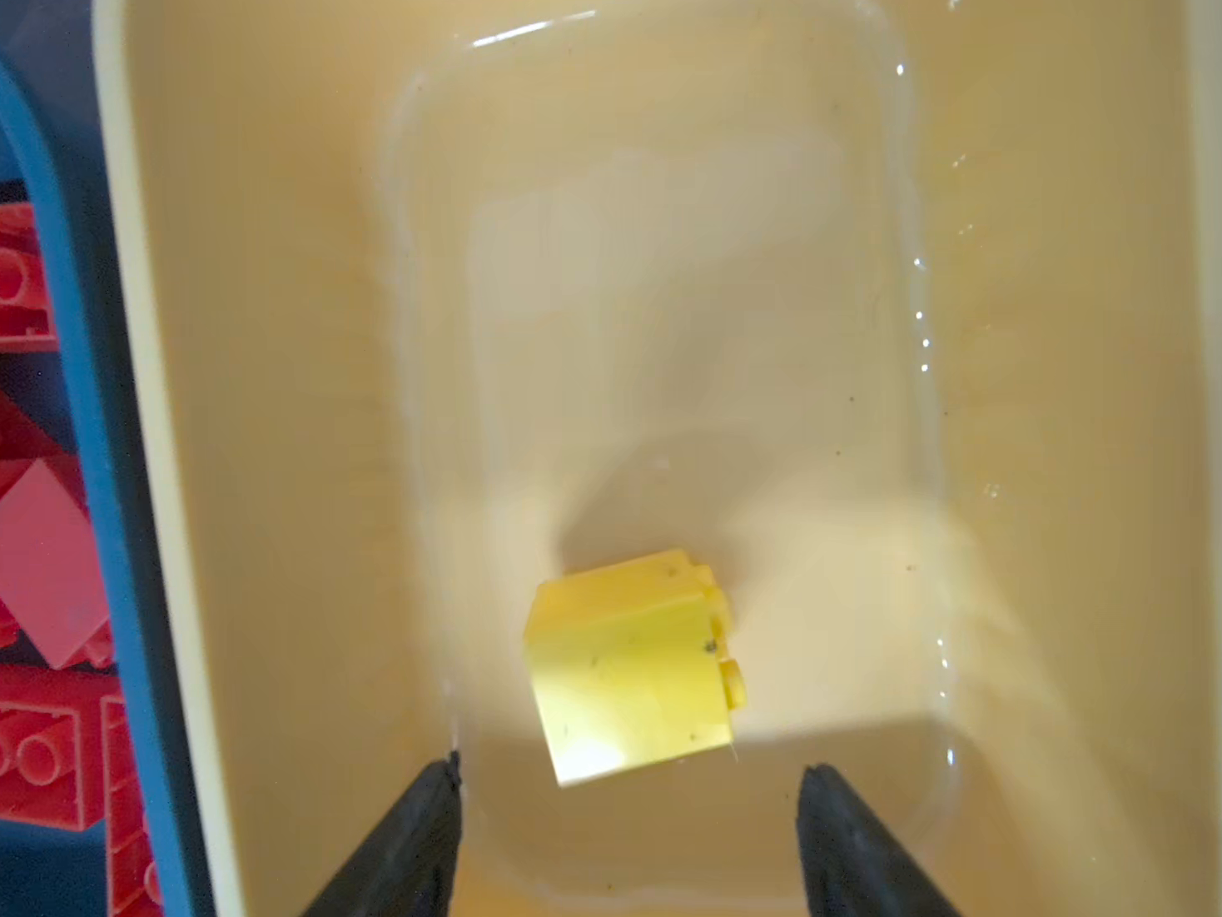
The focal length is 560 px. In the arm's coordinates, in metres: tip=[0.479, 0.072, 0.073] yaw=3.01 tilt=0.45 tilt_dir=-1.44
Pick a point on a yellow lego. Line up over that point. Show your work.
Yellow lego: at (638, 687)
Going straight down, the gripper lands at: (640, 722)
Error right in the image: about 0.000 m
Error up in the image: about 0.007 m
Image right, in the arm's axes = (cos(yaw), sin(yaw)) = (cos(3.01), sin(3.01)) = (-0.991, 0.131)
Image up, in the arm's axes = (-sin(yaw), cos(yaw)) = (-0.131, -0.991)
Move = error right * image right + error up * image up = 0.000 * (-0.991, 0.131) + 0.007 * (-0.131, -0.991) = (-0.001, -0.007) m
Target = tip + move = (0.479, 0.072) + (-0.001, -0.007) = (0.478, 0.065) m
Distance to move = sqrt((-0.001)^2 + (-0.007)^2) = 0.007 m
Already lined up (within 0.02 m)? 0.007 < 0.02, so yes
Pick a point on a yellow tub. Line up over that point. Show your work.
Yellow tub: at (761, 267)
Going straight down, the gripper lands at: (640, 722)
Error right in the image: about 0.027 m
Error up in the image: about 0.095 m
Image right, in the arm's axes = (cos(yaw), sin(yaw)) = (cos(3.01), sin(3.01)) = (-0.991, 0.131)
Image up, in the arm's axes = (-sin(yaw), cos(yaw)) = (-0.131, -0.991)
Move = error right * image right + error up * image up = 0.027 * (-0.991, 0.131) + 0.095 * (-0.131, -0.991) = (-0.039, -0.091) m
Target = tip + move = (0.479, 0.072) + (-0.039, -0.091) = (0.440, -0.019) m
Distance to move = sqrt((-0.039)^2 + (-0.091)^2) = 0.099 m
Already lined up (within 0.02 m)? 0.099 >= 0.02, so no
